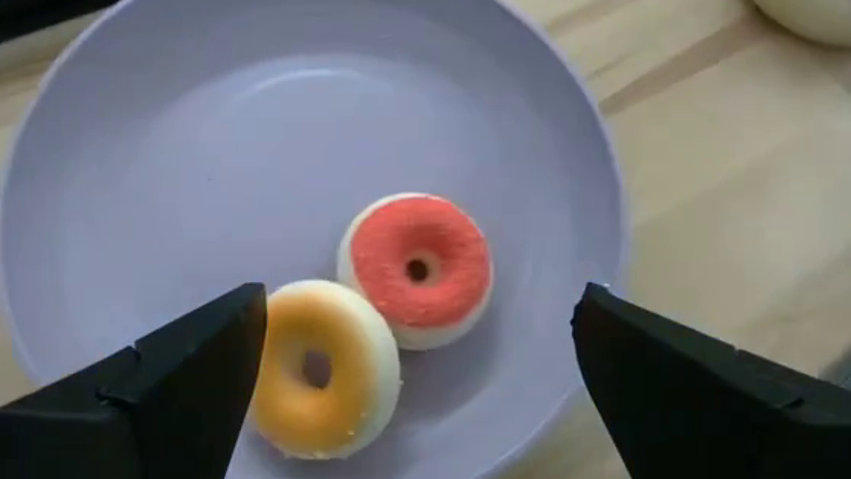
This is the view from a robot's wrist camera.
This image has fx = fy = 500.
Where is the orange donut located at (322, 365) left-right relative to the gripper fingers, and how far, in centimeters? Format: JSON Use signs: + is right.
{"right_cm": -2.7}

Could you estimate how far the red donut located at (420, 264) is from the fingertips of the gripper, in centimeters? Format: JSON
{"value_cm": 4.4}

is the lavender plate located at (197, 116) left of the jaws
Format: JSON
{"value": true}

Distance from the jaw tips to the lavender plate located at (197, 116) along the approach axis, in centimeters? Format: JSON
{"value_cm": 8.9}

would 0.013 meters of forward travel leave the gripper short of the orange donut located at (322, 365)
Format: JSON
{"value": true}

